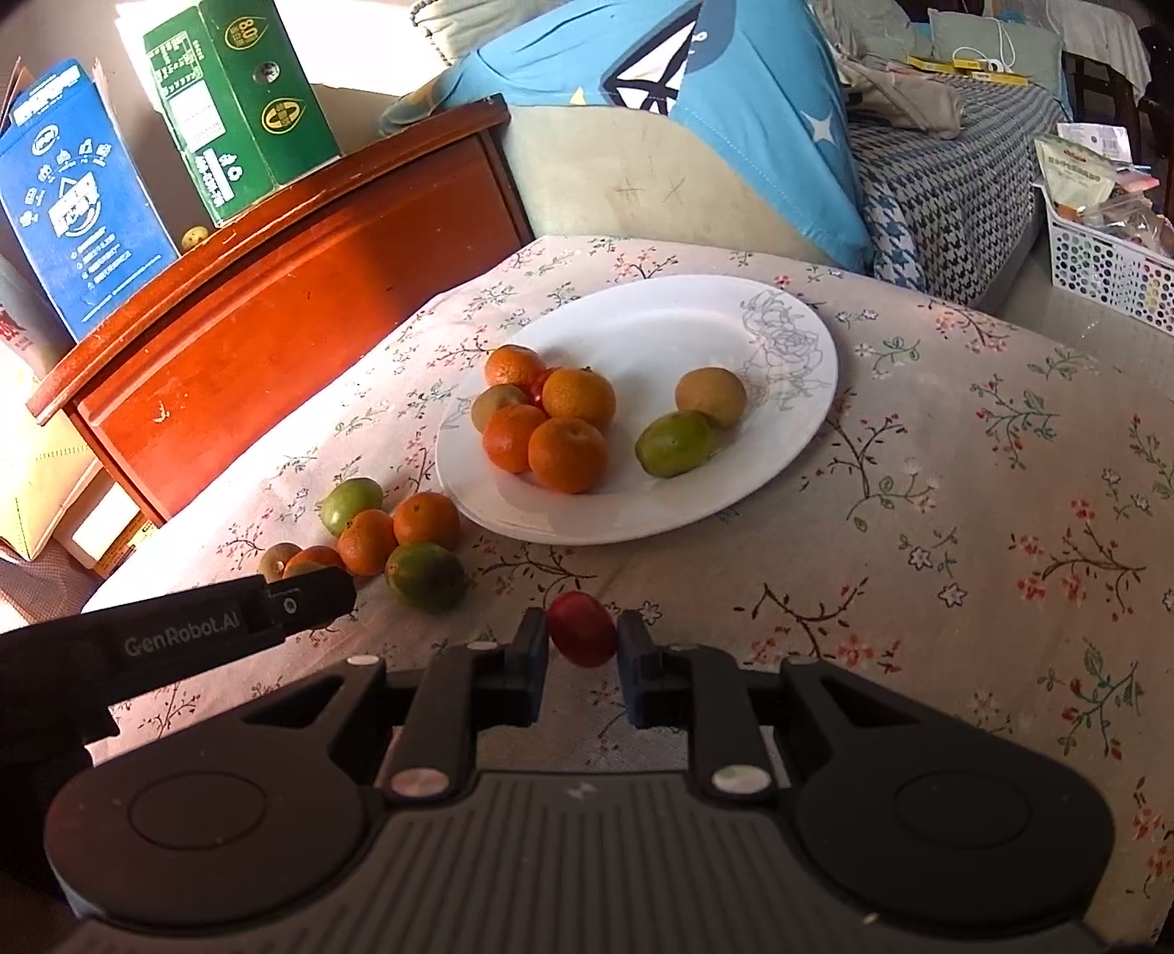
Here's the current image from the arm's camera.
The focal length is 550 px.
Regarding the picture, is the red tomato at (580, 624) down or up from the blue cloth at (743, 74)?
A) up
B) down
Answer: B
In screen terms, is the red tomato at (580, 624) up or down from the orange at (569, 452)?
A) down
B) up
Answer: A
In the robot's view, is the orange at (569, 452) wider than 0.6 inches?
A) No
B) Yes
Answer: B
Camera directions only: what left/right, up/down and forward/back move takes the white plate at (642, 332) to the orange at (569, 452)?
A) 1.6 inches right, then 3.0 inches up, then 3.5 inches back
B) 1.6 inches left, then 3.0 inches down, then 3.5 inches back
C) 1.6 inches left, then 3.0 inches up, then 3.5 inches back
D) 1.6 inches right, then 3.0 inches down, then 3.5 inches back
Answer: B
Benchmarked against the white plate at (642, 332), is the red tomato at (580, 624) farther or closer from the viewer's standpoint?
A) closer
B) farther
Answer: A
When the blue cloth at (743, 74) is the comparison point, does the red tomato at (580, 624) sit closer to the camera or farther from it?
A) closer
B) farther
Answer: A
